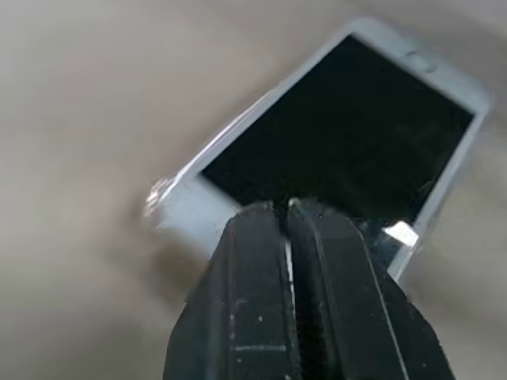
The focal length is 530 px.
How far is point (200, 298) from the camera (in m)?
0.07
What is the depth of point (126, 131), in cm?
13.6
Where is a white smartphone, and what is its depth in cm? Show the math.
Pixel: (367, 130)
Opposite edges: (248, 109), (427, 226)
Apparent span = √((427 - 248)² + (226 - 109)²) = 214 px
True span ≈ 5.9 cm
Depth = focal length × true span / apparent span = 530 × 5.9 / 214 = 14.6 cm
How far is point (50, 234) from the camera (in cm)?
11.4
